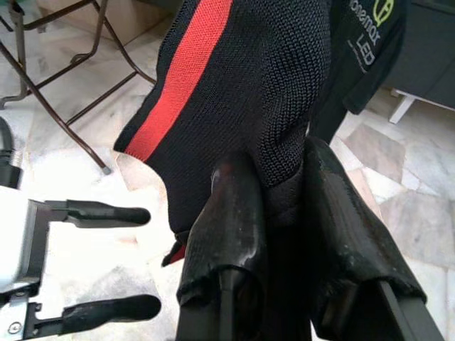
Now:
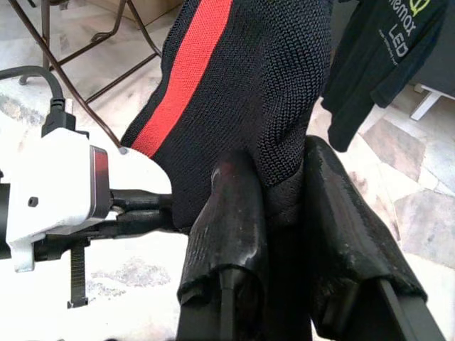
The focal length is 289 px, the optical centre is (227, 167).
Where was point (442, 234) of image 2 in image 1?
[428, 233]
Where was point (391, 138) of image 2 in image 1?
[372, 142]
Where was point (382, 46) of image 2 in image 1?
[351, 55]
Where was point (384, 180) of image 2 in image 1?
[368, 183]
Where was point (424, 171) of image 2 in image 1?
[405, 173]
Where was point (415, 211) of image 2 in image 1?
[400, 212]
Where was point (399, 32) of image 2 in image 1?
[366, 41]
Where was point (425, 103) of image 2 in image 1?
[401, 106]
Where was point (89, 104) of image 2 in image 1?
[70, 126]
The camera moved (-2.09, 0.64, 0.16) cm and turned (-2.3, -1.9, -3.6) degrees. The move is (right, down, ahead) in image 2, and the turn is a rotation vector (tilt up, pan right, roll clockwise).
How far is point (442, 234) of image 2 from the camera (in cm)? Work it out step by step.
Match in image 1: (428, 233)
Lens distortion: small
Corrected for the turn = (428, 233) rotated by (2.3, 1.9, 3.6) degrees = (436, 235)
Disparity in x = 436 - 442 = -6 px, too small to triangulate
Depth ≈ 102.9 cm
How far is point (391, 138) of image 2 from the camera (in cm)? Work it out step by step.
Match in image 1: (372, 142)
Lens distortion: small
Corrected for the turn = (372, 142) rotated by (2.3, 1.9, 3.6) degrees = (386, 139)
Disparity in x = 386 - 391 = -5 px, too small to triangulate
Depth ≈ 125.5 cm
